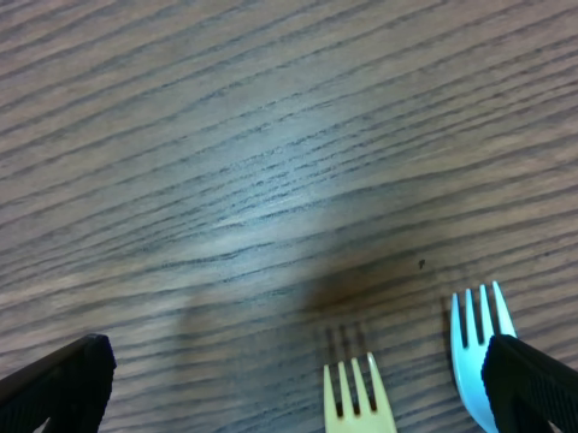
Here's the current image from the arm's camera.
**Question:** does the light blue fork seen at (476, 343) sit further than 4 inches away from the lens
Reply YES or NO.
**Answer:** YES

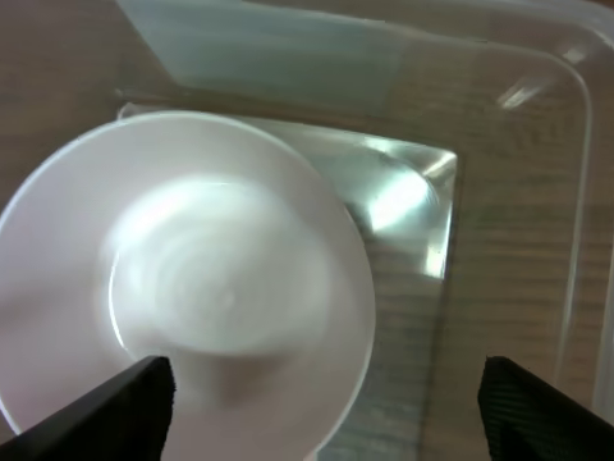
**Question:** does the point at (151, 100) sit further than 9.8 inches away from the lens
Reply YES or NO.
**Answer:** NO

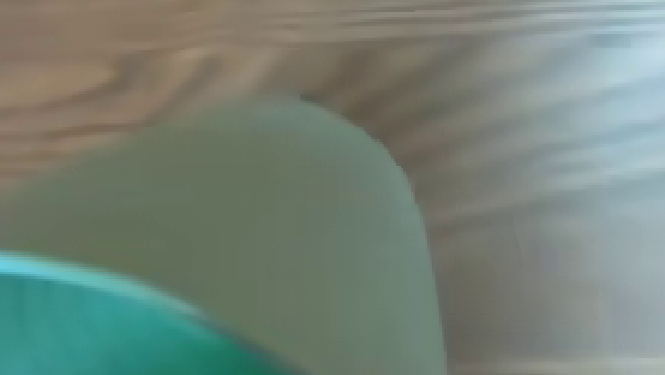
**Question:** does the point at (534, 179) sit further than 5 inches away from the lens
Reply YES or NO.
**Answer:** YES

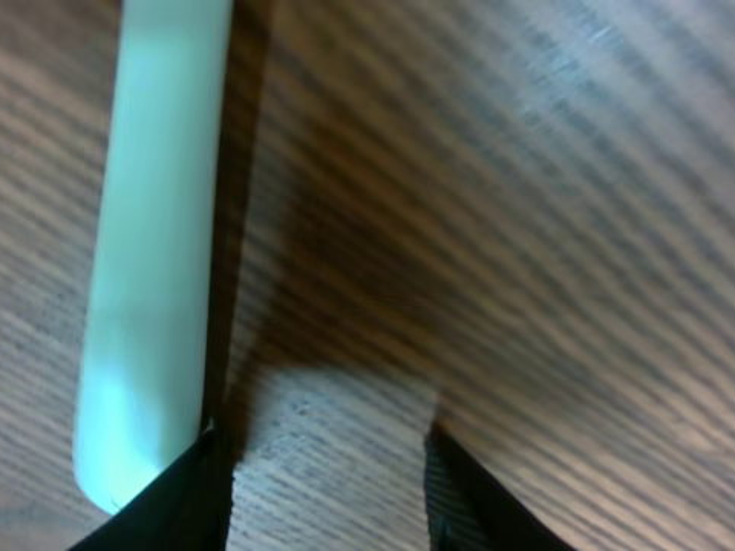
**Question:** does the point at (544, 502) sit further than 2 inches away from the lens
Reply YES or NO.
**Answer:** YES

